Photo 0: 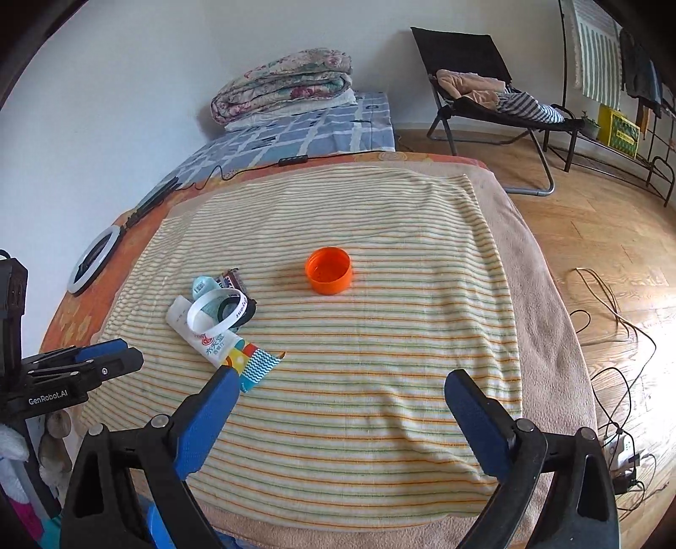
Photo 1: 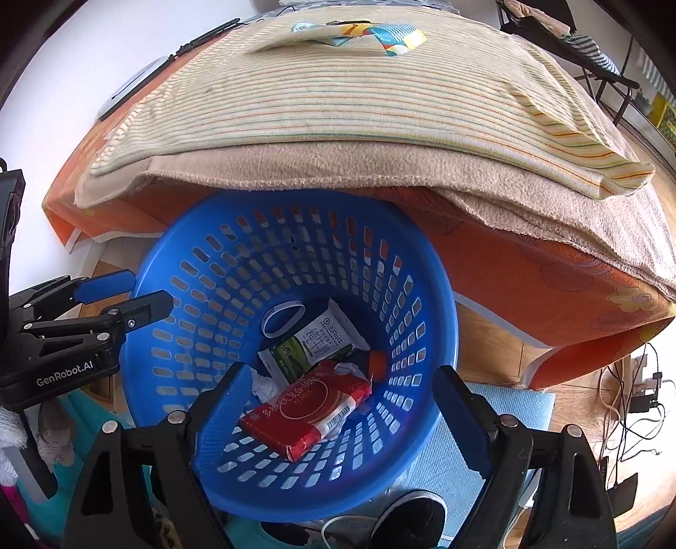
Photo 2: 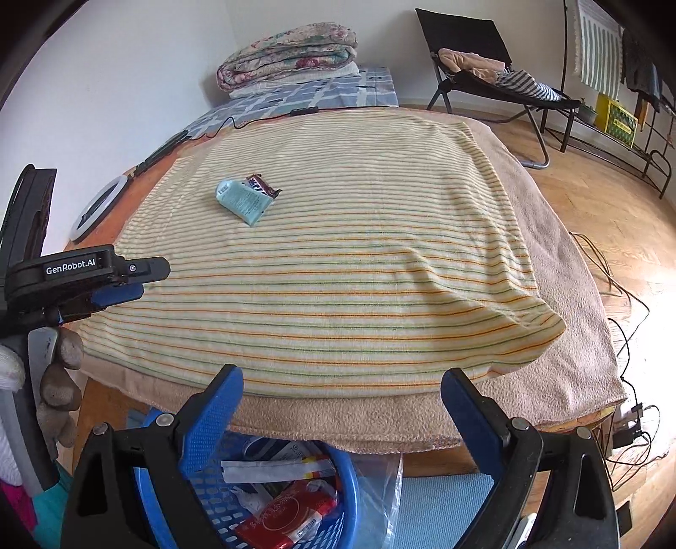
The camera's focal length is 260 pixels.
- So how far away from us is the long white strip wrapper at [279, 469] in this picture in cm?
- Roughly 33.6 centimeters
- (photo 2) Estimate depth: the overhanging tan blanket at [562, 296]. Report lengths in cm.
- Roughly 17.3 centimeters
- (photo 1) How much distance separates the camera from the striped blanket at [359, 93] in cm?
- Roughly 13.0 centimeters
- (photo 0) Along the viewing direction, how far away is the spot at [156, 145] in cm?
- Roughly 81.4 centimeters
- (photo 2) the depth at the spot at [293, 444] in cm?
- Roughly 38.1 centimeters
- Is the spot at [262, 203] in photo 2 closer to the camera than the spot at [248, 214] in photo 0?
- Yes
